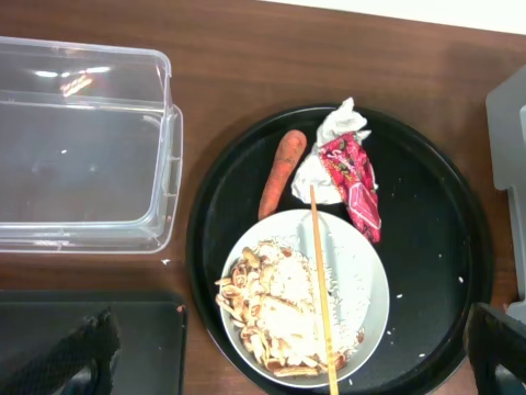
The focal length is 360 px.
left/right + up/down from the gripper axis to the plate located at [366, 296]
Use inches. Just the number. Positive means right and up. (+3.2, -8.2)
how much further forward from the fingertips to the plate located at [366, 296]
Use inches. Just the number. 9.7
